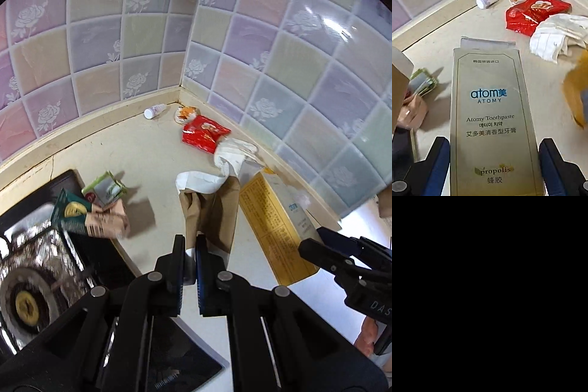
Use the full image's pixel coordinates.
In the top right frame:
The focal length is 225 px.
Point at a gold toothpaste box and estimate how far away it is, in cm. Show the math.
Position in the image: (493, 120)
Endpoints: (450, 122), (532, 121)
Apparent span = √((532 − 450)² + (122 − 121)²) = 82 px
Actual span ≈ 4.4 cm
Distance = focal length × actual span / apparent span = 225 × 4.4 / 82 = 12.1 cm
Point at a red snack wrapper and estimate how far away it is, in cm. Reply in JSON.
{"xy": [533, 12], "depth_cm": 33.5}
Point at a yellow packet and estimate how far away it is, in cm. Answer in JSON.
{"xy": [587, 91], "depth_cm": 20.2}
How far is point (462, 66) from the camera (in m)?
0.144
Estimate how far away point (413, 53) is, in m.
0.452
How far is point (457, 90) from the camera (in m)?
0.132
